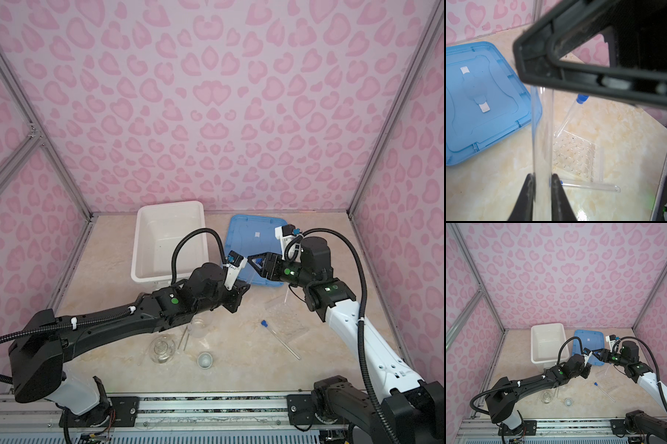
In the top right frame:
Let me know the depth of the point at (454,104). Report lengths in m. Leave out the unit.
0.277
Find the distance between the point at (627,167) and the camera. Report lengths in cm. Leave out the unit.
34.8
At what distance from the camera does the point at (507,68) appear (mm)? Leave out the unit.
388
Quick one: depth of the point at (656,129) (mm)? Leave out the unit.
458
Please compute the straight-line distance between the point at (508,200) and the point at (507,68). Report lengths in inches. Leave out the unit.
13.3
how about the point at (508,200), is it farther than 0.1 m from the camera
Yes
